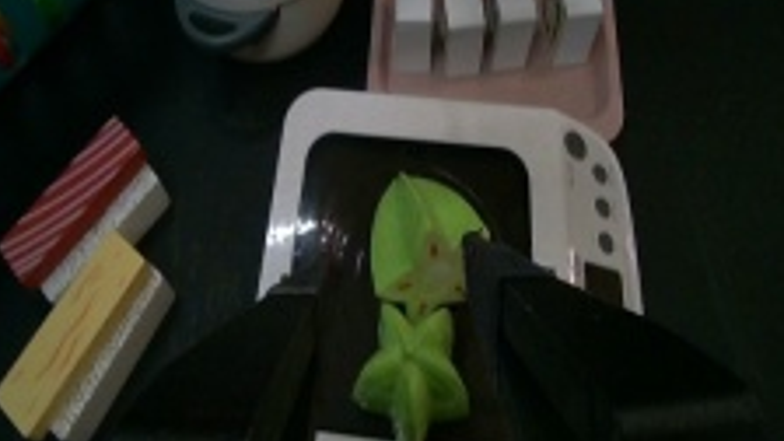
If someone accidentally deleted half the image and the red-and-white strip survived, which half went, left or right?
Answer: right
If the gripper is at the image centre, which way, right or left, must it move in the image to get away from the red-and-white strip?
Answer: right
